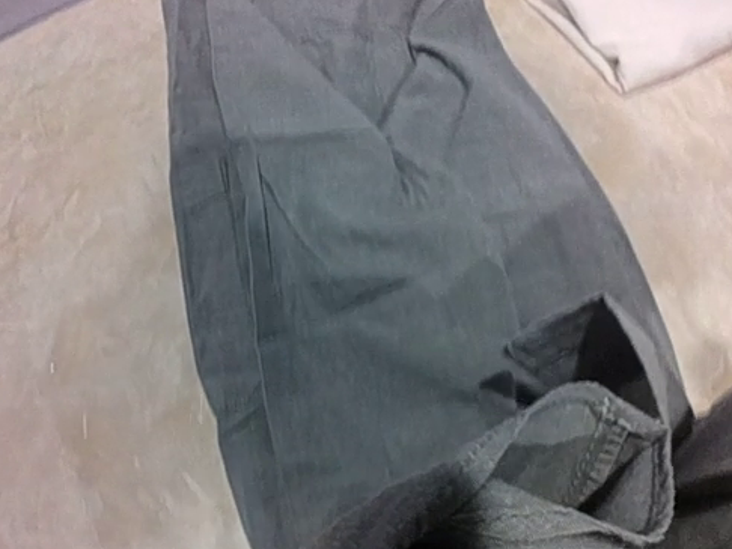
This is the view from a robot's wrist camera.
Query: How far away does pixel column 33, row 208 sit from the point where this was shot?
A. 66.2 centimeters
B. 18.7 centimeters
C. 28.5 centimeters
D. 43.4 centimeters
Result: C.
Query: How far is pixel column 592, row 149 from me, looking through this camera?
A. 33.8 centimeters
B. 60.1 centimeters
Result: A.
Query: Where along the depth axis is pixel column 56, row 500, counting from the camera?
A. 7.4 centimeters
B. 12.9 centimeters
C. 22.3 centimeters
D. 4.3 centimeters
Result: C.
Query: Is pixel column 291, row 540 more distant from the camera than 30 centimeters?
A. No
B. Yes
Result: A.
